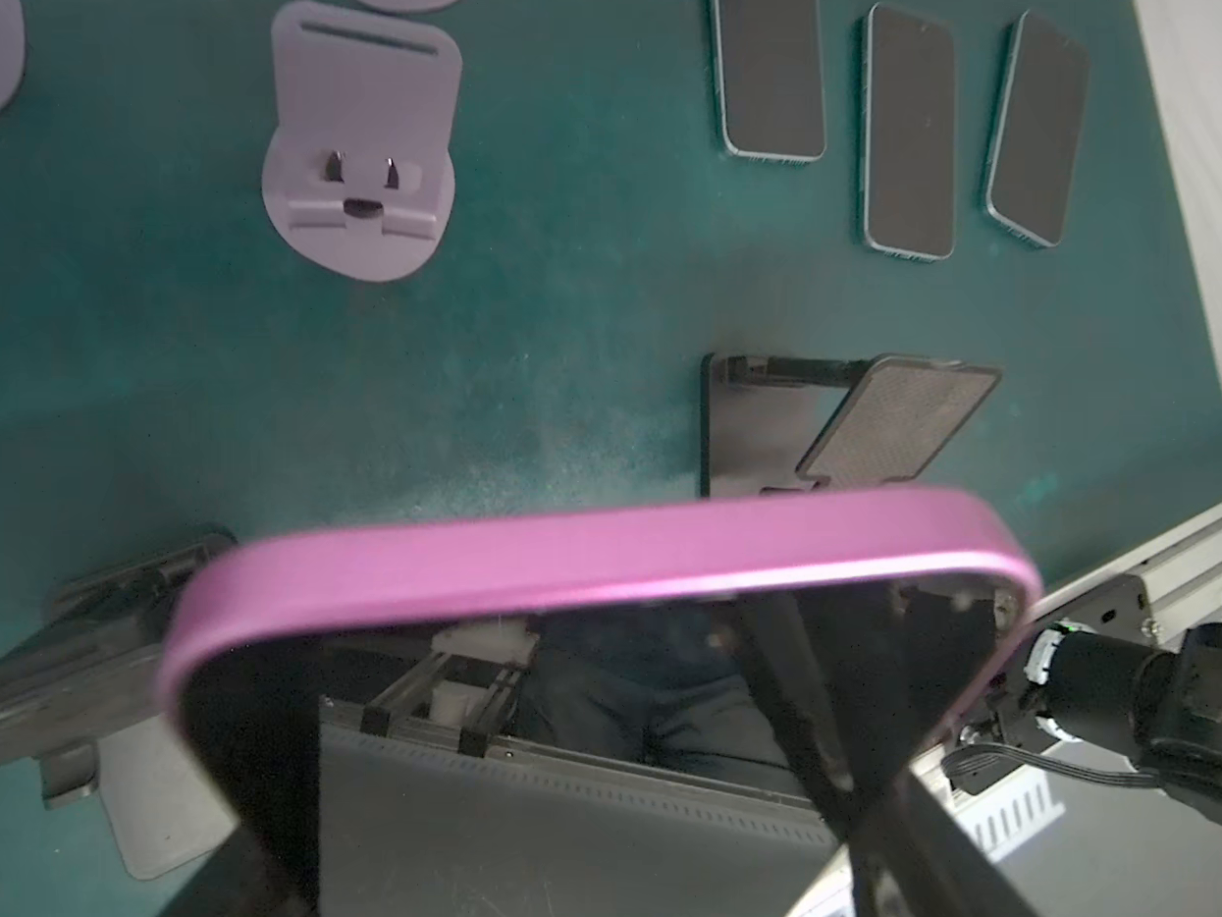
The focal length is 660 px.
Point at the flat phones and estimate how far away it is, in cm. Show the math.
Position in the image: (907, 130)
Edge pixels: (906, 258), (910, 12)
Size in the image = sqrt((910 - 906)^2 + (258 - 12)^2) = 246 px
True size ≈ 14.9 cm
Depth = focal length * true size / size in the image = 660 * 14.9 / 246 = 40.0 cm
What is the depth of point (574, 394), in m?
0.337
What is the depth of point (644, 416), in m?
0.350
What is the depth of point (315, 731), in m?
0.056
